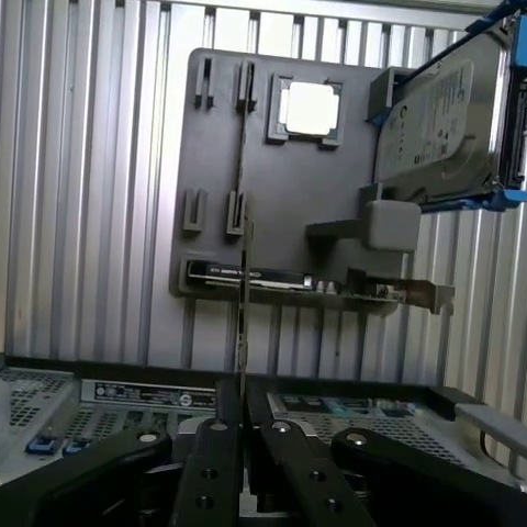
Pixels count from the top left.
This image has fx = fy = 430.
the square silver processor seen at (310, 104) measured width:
0.050 m
